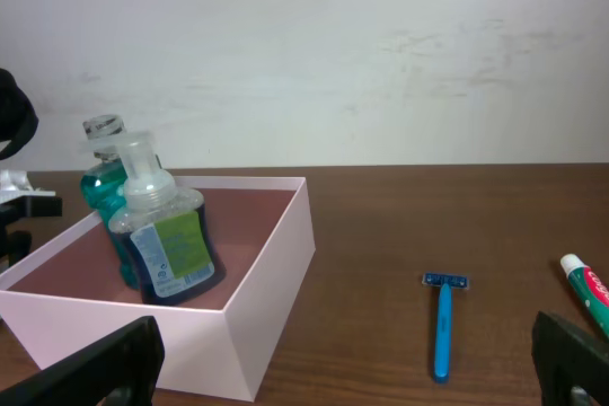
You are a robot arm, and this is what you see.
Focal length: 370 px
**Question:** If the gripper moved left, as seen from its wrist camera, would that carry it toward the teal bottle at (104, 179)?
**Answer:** Yes

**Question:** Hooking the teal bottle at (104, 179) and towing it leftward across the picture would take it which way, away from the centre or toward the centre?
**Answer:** Away from the centre

